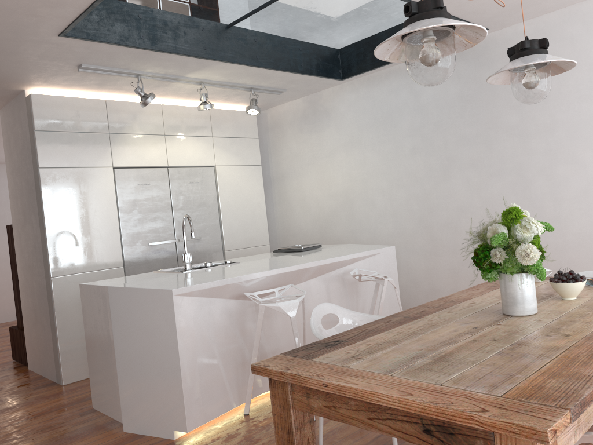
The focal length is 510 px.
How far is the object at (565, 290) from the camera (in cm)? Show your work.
Endpoints: (550, 284), (585, 283)
Real span ~ 15.5 cm
Span in the image = sqrt((585 - 550)**2 + (284 - 283)**2) = 35 px
Distance from the camera = focal length * real span / span in the image = 510 * 15.5 / 35 = 225.9 cm
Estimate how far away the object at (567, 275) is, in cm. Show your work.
Endpoints: (549, 278), (585, 277)
Real span ~ 15.9 cm
Span in the image = sqrt((585 - 549)**2 + (278 - 277)**2) = 36 px
Distance from the camera = focal length * real span / span in the image = 510 * 15.9 / 36 = 225.2 cm
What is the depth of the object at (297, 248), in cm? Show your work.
Endpoints: (273, 251), (321, 245)
Real span ~ 43.1 cm
Span in the image = sqrt((321 - 273)**2 + (251 - 245)**2) = 48 px
Distance from the camera = focal length * real span / span in the image = 510 * 43.1 / 48 = 457.9 cm
